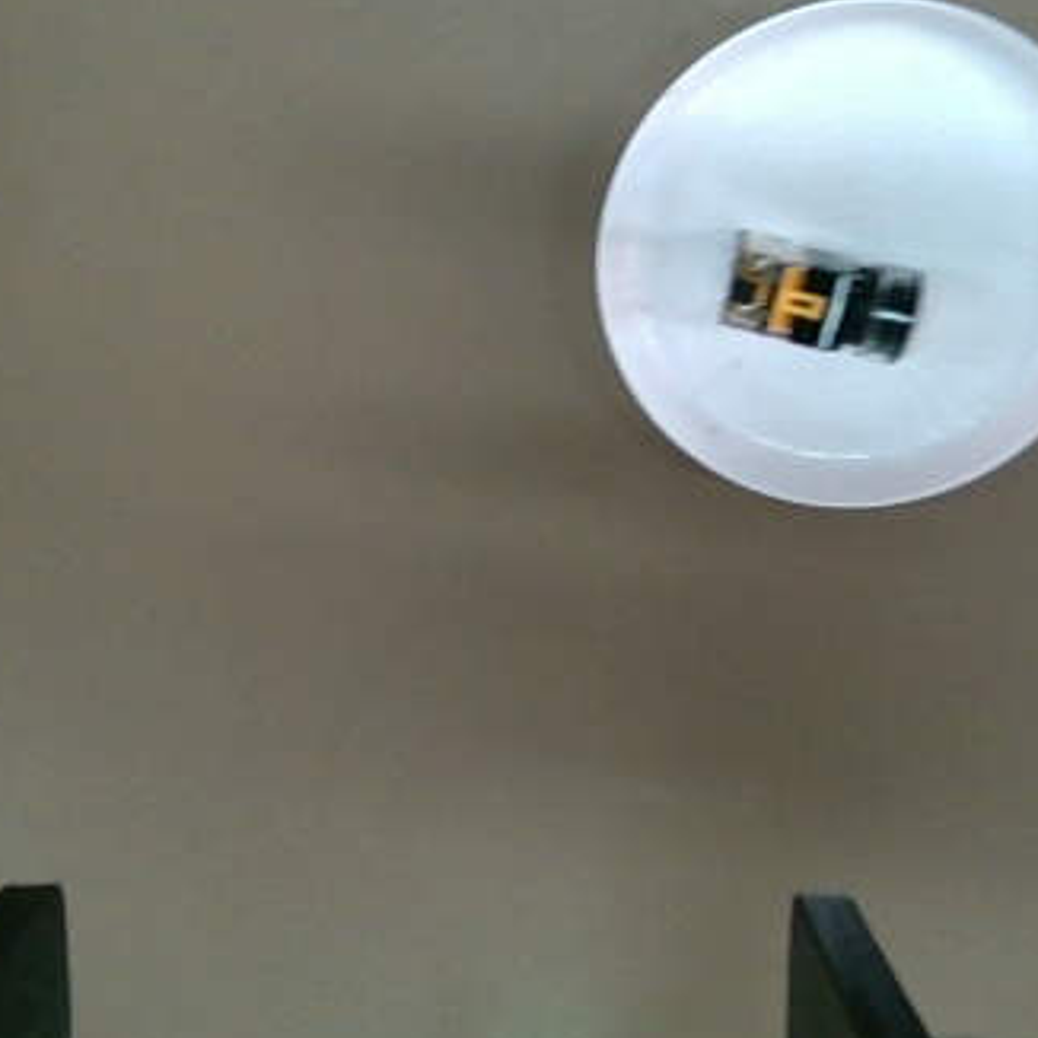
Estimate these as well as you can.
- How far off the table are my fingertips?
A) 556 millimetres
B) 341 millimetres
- B
